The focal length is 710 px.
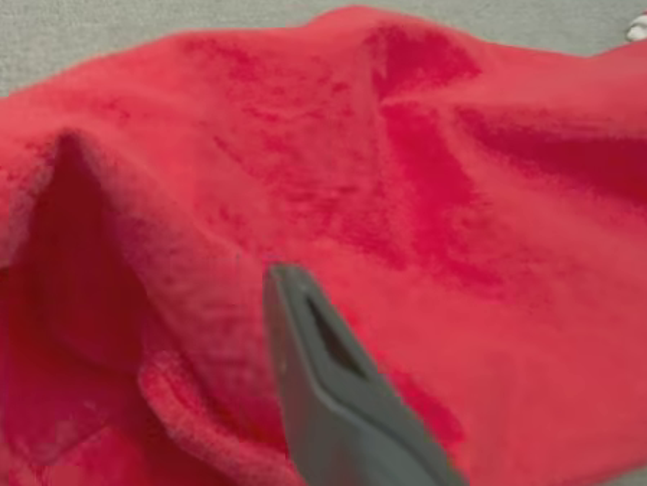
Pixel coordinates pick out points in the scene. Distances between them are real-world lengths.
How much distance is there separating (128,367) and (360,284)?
0.202 ft

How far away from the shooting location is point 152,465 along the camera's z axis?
0.490ft

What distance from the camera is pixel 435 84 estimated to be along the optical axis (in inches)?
8.27

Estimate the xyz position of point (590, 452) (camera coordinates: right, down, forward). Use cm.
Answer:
(5.5, 4.5, 17.3)

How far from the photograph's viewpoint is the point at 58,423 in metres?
0.14

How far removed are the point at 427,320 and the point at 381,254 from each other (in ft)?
0.07

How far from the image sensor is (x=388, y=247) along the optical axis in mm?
190

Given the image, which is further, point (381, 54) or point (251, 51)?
point (381, 54)

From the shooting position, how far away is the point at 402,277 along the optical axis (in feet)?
0.61

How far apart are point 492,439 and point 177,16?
0.21m

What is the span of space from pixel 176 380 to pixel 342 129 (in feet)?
0.26

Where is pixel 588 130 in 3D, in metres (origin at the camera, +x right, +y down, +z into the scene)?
(0.064, -0.029, 0.205)

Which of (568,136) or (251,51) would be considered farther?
(568,136)

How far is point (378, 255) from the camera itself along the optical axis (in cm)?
18.8

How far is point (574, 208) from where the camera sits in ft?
0.68

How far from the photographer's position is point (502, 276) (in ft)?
0.63

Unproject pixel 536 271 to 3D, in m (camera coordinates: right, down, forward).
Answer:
(0.049, 0.007, 0.193)

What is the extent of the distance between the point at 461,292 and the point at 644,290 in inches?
1.68

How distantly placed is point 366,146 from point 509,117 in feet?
0.12

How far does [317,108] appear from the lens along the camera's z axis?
0.18 meters
